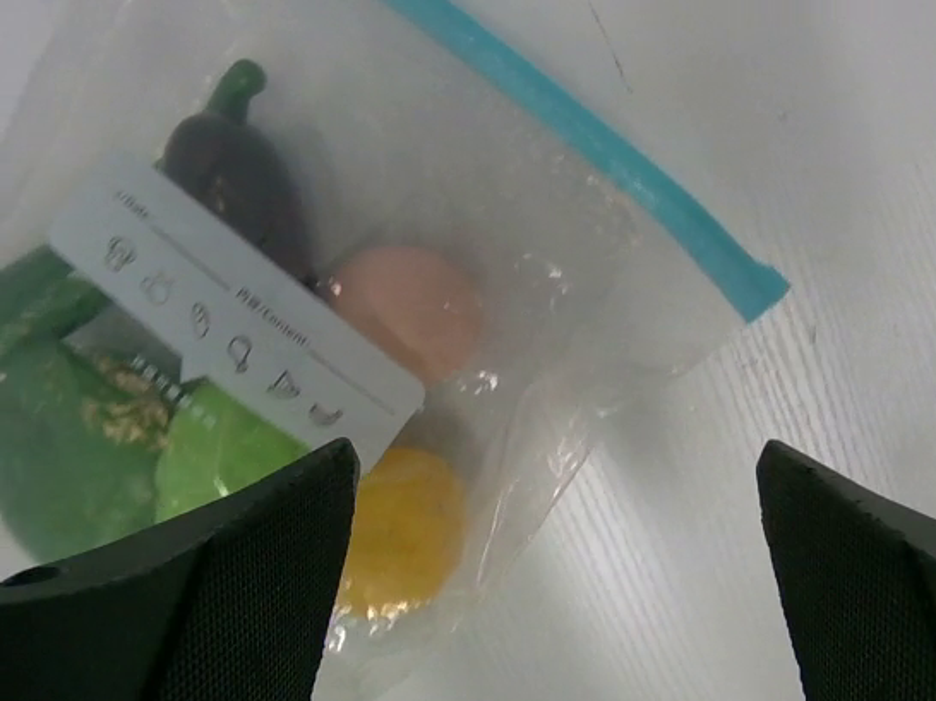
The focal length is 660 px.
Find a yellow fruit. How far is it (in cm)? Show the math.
Location: (403, 530)
Edges: (391, 617), (423, 451)
Apparent size = √((423 - 391)² + (617 - 451)²) = 169 px
Physical size ≈ 6.6 cm
Depth = focal length × physical size / apparent size = 660 × 6.6 / 169 = 25.8 cm
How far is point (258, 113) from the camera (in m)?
0.29
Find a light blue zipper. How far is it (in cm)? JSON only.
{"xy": [583, 144], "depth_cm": 27.6}
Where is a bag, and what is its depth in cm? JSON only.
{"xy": [566, 328], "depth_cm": 28.6}
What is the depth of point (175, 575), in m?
0.08
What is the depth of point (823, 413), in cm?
27.7
